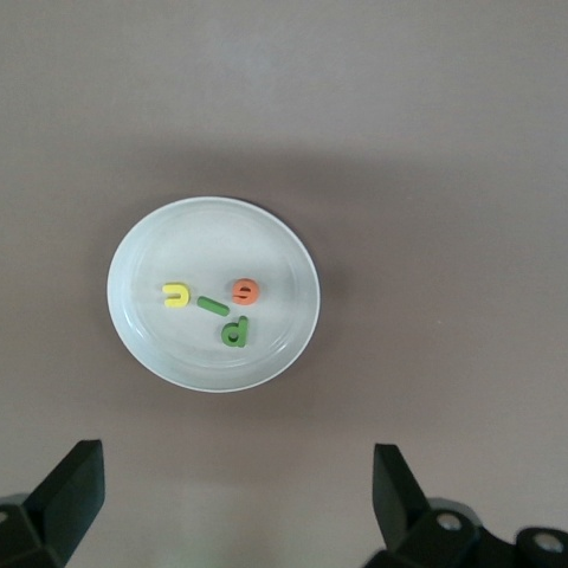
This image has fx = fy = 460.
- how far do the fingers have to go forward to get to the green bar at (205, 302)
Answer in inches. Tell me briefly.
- 11.3 in from the fingertips.
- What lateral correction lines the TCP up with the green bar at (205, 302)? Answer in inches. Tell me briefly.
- Should be 2.1 in to the left.
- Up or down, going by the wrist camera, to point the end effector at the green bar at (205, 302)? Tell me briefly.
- Head up to aim at the green bar at (205, 302).
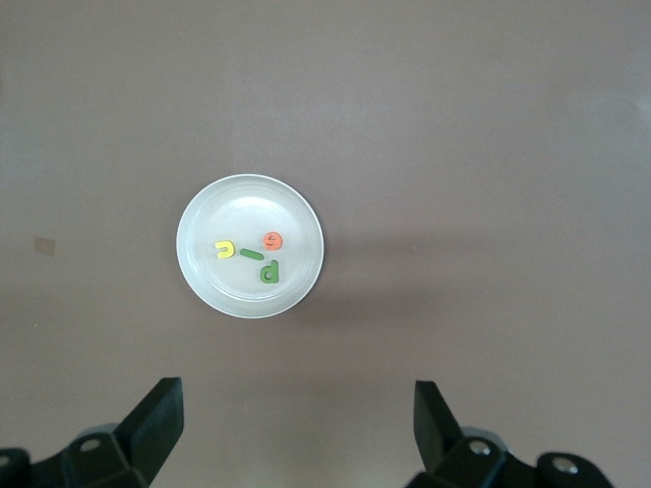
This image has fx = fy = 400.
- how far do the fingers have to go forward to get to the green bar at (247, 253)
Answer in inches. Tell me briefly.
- 15.4 in from the fingertips.
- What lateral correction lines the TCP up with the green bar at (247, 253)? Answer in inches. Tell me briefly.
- Should be 3.9 in to the left.
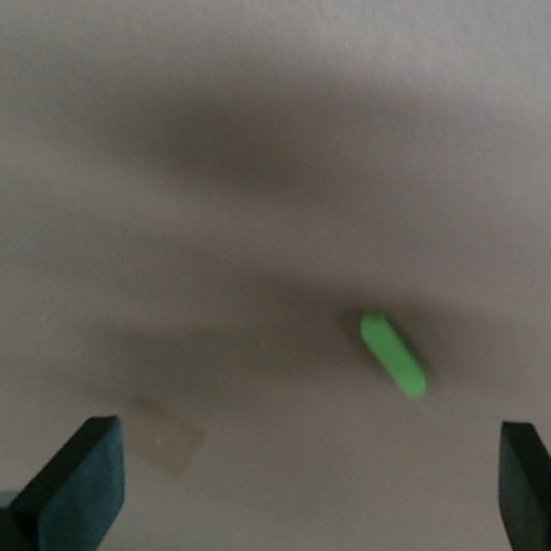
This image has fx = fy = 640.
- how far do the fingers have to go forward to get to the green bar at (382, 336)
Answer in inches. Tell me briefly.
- 2.2 in from the fingertips.
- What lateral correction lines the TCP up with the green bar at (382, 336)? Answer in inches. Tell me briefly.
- Should be 0.8 in to the right.
